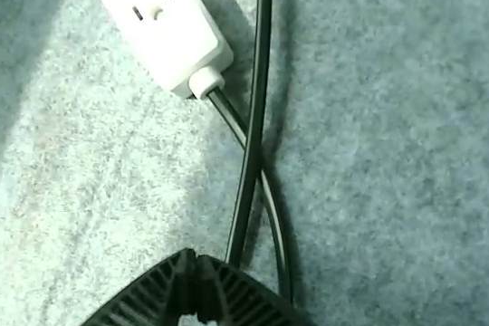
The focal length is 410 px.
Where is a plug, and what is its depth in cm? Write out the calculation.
Location: (170, 33)
Edges: (131, 50), (204, 4)
Span in the image = sqrt((204 - 131)**2 + (50 - 4)**2) = 86 px
Real span ~ 3.1 cm
Depth = focal length * real span / span in the image = 410 * 3.1 / 86 = 14.8 cm
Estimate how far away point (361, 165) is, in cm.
13.6
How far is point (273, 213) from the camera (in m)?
0.139
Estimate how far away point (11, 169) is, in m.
0.198
